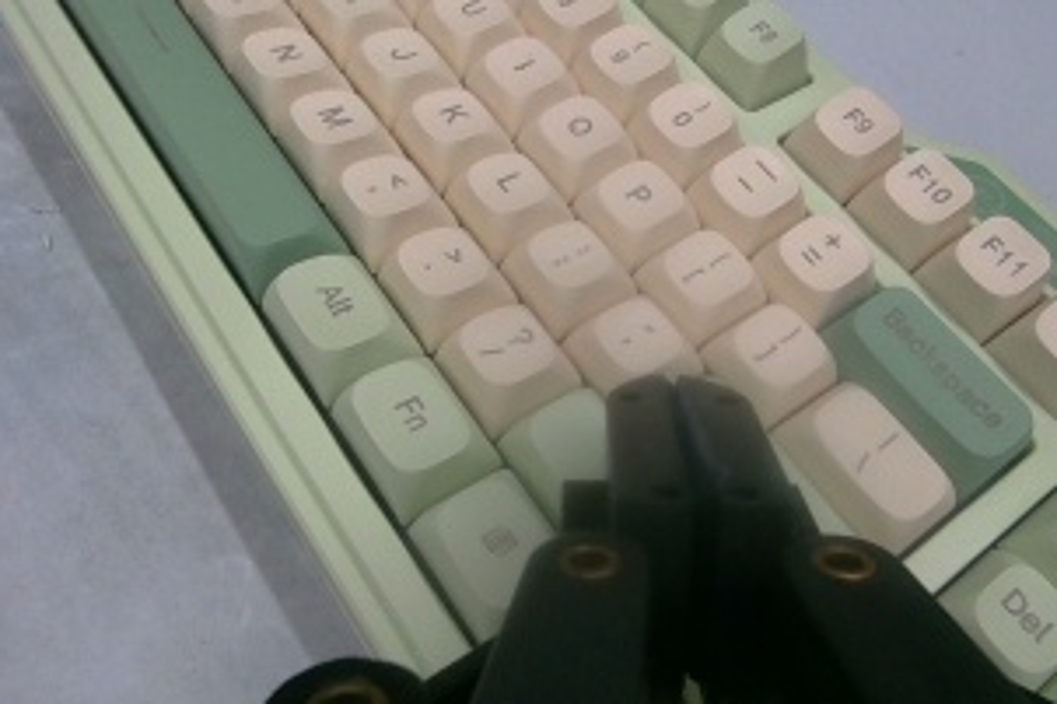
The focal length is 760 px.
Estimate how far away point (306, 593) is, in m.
0.126
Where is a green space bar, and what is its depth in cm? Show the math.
Pixel: (267, 222)
Edge pixels: (162, 154), (242, 103)
Size in pixels = √((242 - 162)² + (154 - 103)²) = 95 px
Physical size ≈ 1.6 cm
Depth = focal length × physical size / size in pixels = 760 × 1.6 / 95 = 12.8 cm
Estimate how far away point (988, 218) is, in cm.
13.7
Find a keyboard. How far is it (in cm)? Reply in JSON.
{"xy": [477, 204], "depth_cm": 13.3}
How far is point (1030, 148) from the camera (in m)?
0.216
